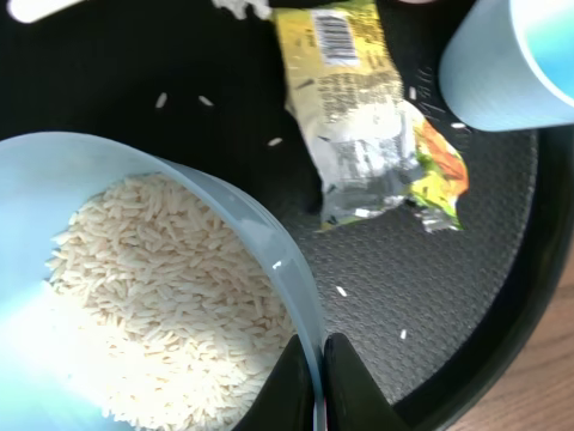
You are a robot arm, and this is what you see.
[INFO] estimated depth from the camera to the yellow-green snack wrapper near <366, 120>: 17.4 centimetres
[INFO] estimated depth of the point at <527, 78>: 13.1 centimetres
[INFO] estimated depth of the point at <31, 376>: 13.0 centimetres
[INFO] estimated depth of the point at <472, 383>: 19.9 centimetres
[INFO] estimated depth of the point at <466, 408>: 19.7 centimetres
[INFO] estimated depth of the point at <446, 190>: 17.6 centimetres
